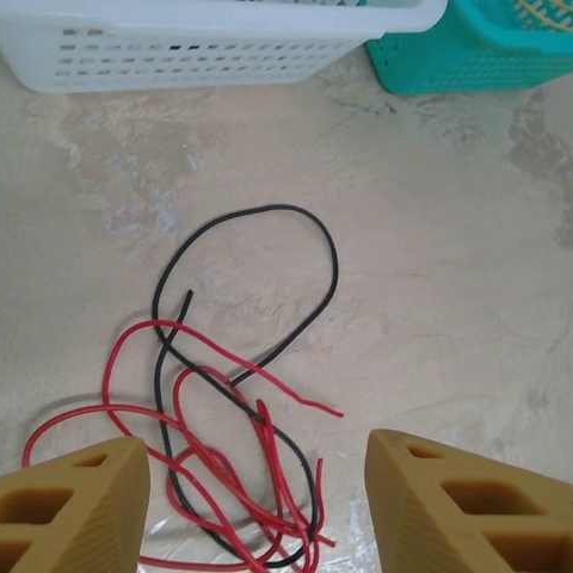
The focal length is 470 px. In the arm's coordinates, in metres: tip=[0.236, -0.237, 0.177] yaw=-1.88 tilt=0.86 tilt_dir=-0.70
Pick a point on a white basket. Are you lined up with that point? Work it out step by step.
White basket: pixel (65, 47)
Spot straight below the gripper: (124, 444)
Error right in the image ≈ -0.052 m
Error up in the image ≈ 0.170 m
Image right, in the arm's axes = (cos(yaw), sin(yaw)) = (cos(-1.88), sin(-1.88)) = (-0.304, -0.953)
Image up, in the arm's axes = (-sin(yaw), cos(yaw)) = (0.953, -0.304)
Move = error right · image right + error up · image up = -0.052 · (-0.304, -0.953) + 0.170 · (0.953, -0.304) = (0.178, -0.002) m
Goal = tip + move = (0.236, -0.237) + (0.178, -0.002) = (0.414, -0.239) m
Distance to move = √(0.178² + (-0.002)²) = 0.178 m
Lined up (within 0.02 m)? 0.178 ≥ 0.02, so no
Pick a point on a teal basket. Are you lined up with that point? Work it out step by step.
Teal basket: pixel (488, 44)
Spot straight below the gripper: (124, 444)
Error right in the image ≈ 0.179 m
Error up in the image ≈ 0.229 m
Image right, in the arm's axes = (cos(yaw), sin(yaw)) = (cos(-1.88), sin(-1.88)) = (-0.304, -0.953)
Image up, in the arm's axes = (-sin(yaw), cos(yaw)) = (0.953, -0.304)
Move = error right · image right + error up · image up = 0.179 · (-0.304, -0.953) + 0.229 · (0.953, -0.304) = (0.164, -0.240) m
Goal = tip + move = (0.236, -0.237) + (0.164, -0.240) = (0.400, -0.477) m
Distance to move = √(0.164² + (-0.240)²) = 0.291 m
Lined up (within 0.02 m)? 0.291 ≥ 0.02, so no
